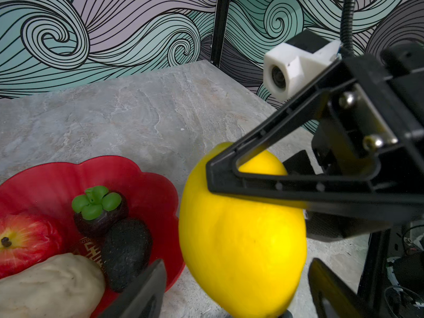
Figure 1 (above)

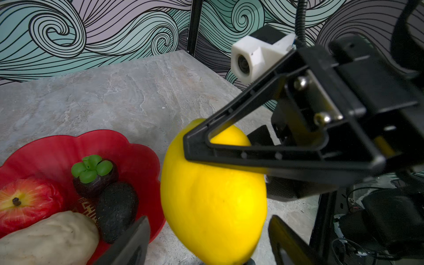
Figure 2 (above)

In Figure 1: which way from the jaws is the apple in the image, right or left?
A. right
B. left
B
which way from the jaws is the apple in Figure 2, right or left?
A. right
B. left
B
